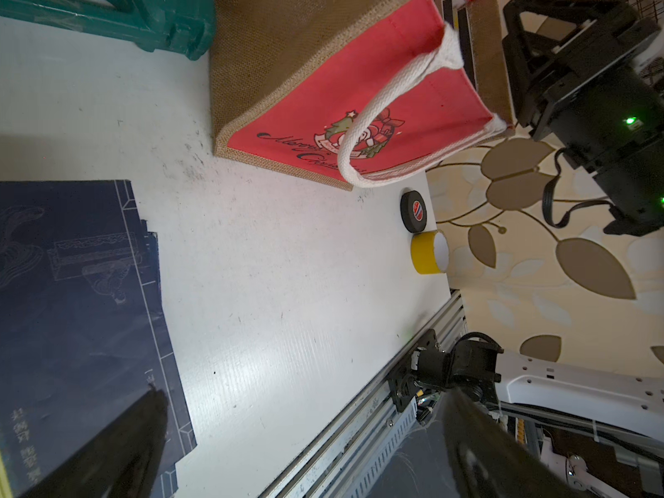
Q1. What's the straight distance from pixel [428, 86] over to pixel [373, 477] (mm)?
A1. 503mm

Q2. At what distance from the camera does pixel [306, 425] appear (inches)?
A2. 14.3in

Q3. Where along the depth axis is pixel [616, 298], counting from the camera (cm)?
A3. 62.9cm

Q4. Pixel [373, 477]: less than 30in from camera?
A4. yes

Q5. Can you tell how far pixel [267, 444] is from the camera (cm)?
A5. 31.7cm

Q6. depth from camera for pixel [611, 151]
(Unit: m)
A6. 0.256m

